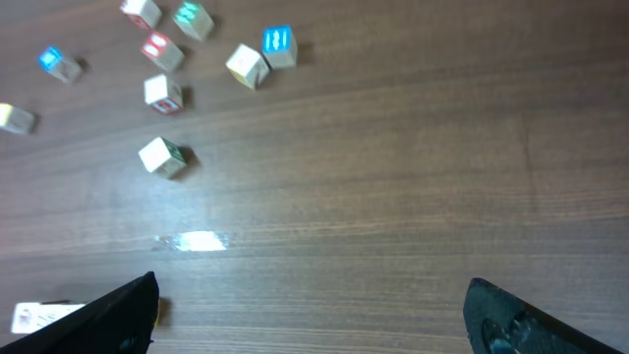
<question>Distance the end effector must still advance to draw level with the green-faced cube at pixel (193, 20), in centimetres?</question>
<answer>Approx. 36.1 cm.</answer>
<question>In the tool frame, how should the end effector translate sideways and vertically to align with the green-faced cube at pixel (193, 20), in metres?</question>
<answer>In the end effector's frame, pointing the fingers straight at the green-faced cube at pixel (193, 20) calls for a shift of 0.148 m to the left and 0.084 m up.</answer>
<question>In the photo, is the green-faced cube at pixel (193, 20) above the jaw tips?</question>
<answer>Yes.</answer>
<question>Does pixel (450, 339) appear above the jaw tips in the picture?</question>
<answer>No.</answer>
